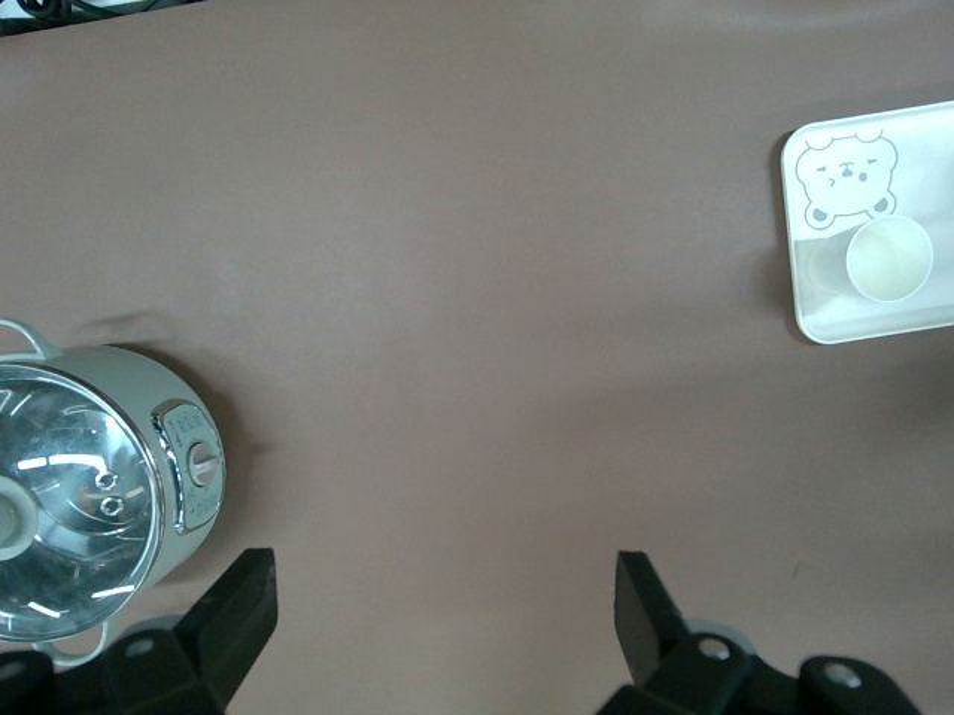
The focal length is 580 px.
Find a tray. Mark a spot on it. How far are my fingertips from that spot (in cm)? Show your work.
Where the fingertips would meet: pixel (445, 582), depth: about 16.4 cm
Tray: pixel (814, 307), depth: about 59.0 cm
Forward = object depth - fingertip depth = 59.0 - 16.4 = 42.6 cm
Right of the fingertips: about 35.3 cm
Down from the fingertips: about -12.0 cm
Straight-line distance = sqrt(forward^2 + right^2 + down^2) = sqrt(42.6^2 + 35.3^2 + (-12.0)^2) = 56.6 cm
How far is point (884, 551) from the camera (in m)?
0.622
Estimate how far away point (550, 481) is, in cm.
61.5
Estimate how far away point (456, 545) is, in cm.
62.3
